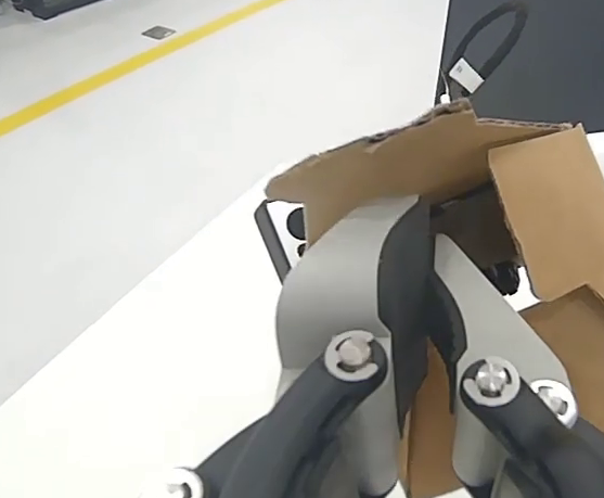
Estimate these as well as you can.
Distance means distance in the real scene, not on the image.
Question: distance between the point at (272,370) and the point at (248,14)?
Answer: 2.65 m

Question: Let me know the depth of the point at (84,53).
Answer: 2.47 m

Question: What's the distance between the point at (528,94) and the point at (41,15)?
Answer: 2.52 m

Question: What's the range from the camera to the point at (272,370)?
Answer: 0.54 m

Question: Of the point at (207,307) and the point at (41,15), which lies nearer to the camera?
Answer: The point at (207,307)

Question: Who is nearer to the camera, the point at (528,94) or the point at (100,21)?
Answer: The point at (528,94)

